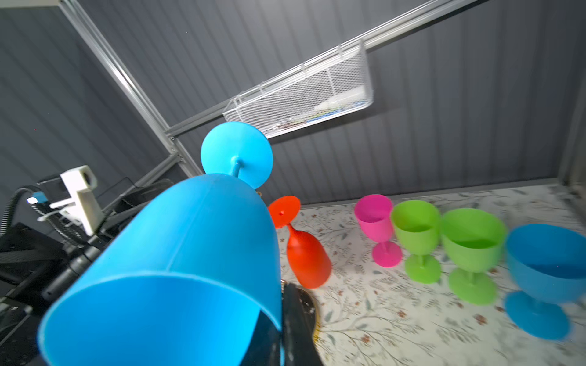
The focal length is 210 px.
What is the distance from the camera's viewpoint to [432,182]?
0.641 meters

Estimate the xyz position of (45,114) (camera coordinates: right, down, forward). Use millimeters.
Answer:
(-701, -178, 606)

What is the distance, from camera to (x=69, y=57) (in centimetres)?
67.2

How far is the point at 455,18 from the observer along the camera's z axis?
41.7 cm

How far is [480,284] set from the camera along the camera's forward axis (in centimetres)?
41.2

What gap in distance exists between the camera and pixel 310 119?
0.515 metres

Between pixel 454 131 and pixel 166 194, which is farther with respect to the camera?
pixel 454 131

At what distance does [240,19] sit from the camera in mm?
546

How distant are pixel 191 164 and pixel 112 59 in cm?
45.4

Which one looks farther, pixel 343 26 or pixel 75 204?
pixel 343 26

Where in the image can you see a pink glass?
(376, 218)

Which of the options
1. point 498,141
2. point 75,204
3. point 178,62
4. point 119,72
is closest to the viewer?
point 75,204

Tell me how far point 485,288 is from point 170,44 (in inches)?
39.59

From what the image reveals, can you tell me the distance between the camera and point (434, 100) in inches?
20.17

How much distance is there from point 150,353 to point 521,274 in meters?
0.450

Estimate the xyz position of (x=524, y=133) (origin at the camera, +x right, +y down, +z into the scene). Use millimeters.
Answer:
(581, -101, 491)

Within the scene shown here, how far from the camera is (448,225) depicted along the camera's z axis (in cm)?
38.1

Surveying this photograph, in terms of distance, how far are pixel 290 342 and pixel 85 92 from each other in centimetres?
97.3
